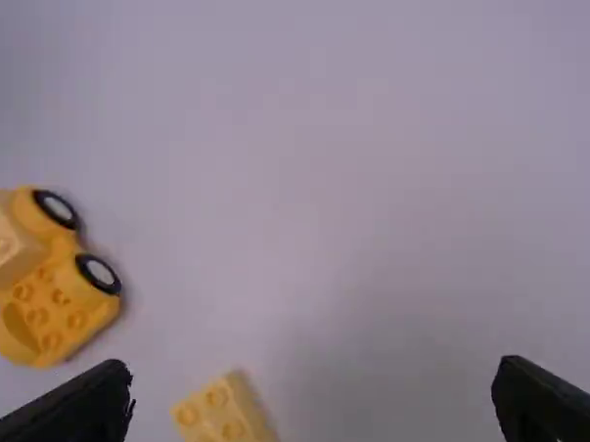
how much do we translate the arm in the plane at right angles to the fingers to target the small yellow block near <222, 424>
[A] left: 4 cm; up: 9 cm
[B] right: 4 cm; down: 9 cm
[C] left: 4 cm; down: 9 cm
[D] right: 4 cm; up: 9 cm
[C]
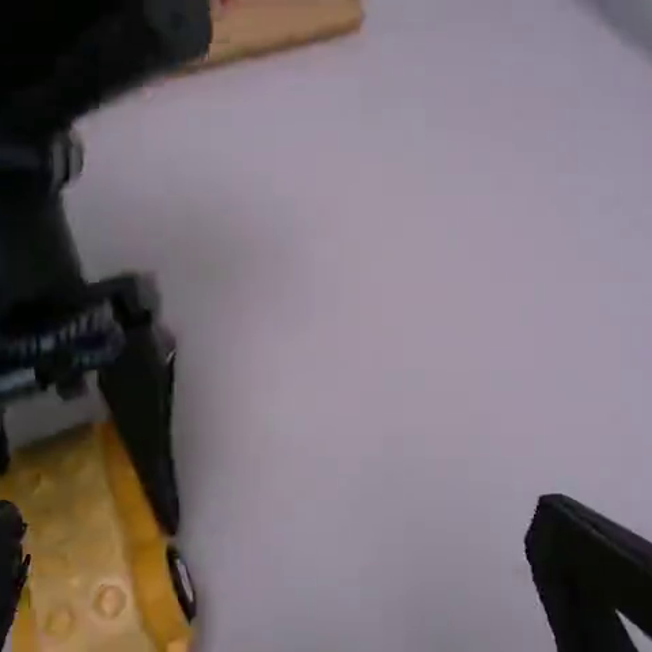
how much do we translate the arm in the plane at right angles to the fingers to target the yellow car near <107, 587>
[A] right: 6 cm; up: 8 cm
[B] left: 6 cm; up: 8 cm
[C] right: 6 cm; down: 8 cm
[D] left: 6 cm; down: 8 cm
[D]
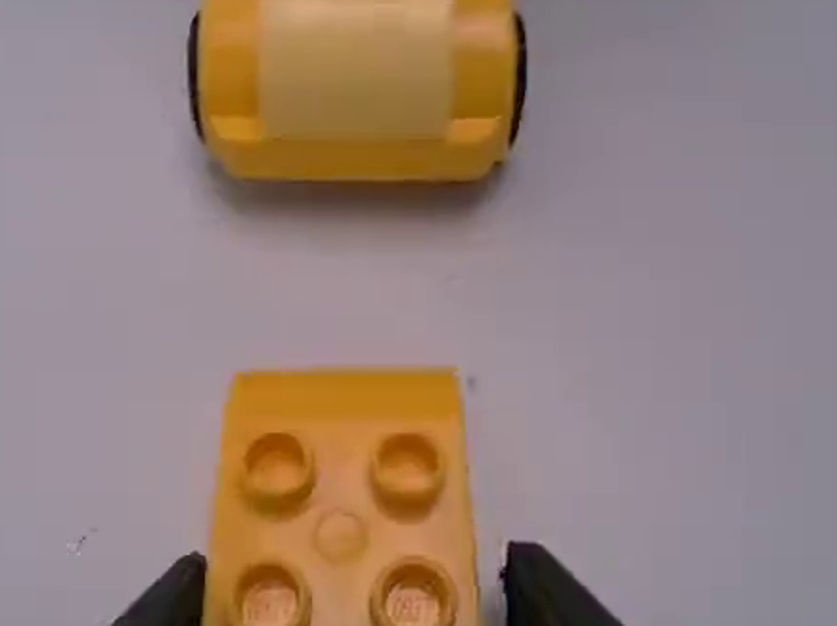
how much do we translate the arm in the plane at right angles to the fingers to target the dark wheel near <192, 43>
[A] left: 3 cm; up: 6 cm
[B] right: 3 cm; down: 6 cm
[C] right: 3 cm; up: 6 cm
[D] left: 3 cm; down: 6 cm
[A]
